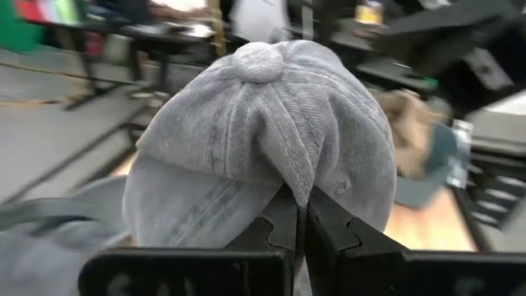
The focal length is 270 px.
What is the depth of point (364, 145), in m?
0.113
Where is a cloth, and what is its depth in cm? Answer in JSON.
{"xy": [274, 122], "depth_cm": 9.6}
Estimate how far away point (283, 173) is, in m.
0.096
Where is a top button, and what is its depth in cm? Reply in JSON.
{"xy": [258, 62], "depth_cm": 10.5}
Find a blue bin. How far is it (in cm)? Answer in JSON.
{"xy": [417, 191], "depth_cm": 49.6}
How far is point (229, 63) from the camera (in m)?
0.108
